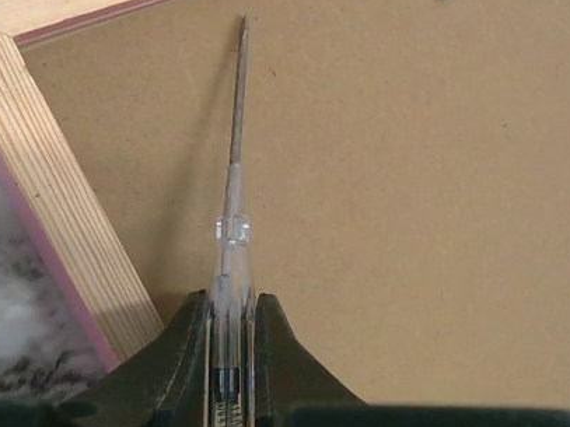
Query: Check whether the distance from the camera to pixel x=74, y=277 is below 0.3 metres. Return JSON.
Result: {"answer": true}
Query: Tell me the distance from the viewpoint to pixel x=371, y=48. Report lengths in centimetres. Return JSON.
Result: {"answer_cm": 20.5}
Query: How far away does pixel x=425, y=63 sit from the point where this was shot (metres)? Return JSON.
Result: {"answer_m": 0.222}
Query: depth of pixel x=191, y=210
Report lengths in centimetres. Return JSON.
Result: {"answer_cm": 16.1}
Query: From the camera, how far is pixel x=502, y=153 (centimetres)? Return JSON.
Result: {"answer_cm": 25.1}
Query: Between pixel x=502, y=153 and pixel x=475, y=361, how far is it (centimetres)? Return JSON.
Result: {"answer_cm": 9.3}
